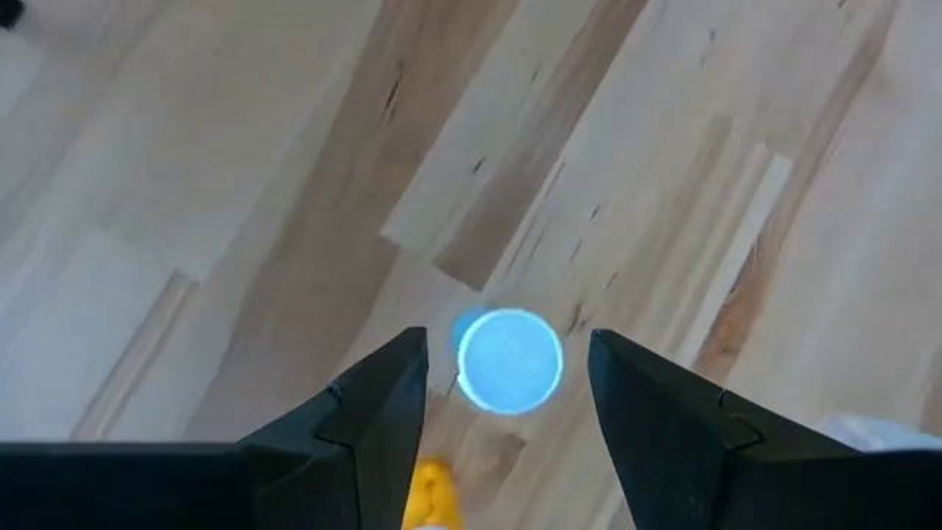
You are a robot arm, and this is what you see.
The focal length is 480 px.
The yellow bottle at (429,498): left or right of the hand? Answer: To bring the tool in line with the yellow bottle at (429,498), nudge it left.
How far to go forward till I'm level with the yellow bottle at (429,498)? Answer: Ignoring sideways offset, the yellow bottle at (429,498) is ahead of the fingertips along the gripper's pointing direction by 3.7 centimeters.
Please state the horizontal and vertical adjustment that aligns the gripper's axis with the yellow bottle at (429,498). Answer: Aligning the claw with the yellow bottle at (429,498) in the end effector's frame takes 2.7 centimeters to the left and 8.1 centimeters down.
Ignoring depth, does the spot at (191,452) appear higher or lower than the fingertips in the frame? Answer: The spot at (191,452) is lower in the frame.
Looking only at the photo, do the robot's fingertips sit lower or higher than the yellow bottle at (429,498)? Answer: The robot's fingertips are higher in the photo.
